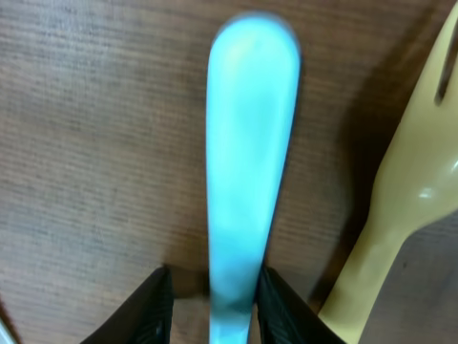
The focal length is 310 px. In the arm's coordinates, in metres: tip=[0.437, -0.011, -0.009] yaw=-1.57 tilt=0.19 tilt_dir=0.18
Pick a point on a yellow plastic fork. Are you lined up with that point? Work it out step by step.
Yellow plastic fork: pixel (443, 146)
Where the gripper would land: (214, 282)
Offset right in the image ≈ 0.054 m
Offset up in the image ≈ 0.045 m
Image right, in the arm's axes = (cos(yaw), sin(yaw)) = (cos(-1.57), sin(-1.57)) = (0.001, -1.000)
Image up, in the arm's axes = (-sin(yaw), cos(yaw)) = (1.000, 0.001)
Move = offset right × image right + offset up × image up = 0.054 × (0.001, -1.000) + 0.045 × (1.000, 0.001) = (0.045, -0.054) m
Target = tip + move = (0.437, -0.011) + (0.045, -0.054) = (0.482, -0.065) m
Distance to move = √(0.045² + (-0.054)²) = 0.070 m
Lined up (within 0.02 m)? 0.070 ≥ 0.02, so no
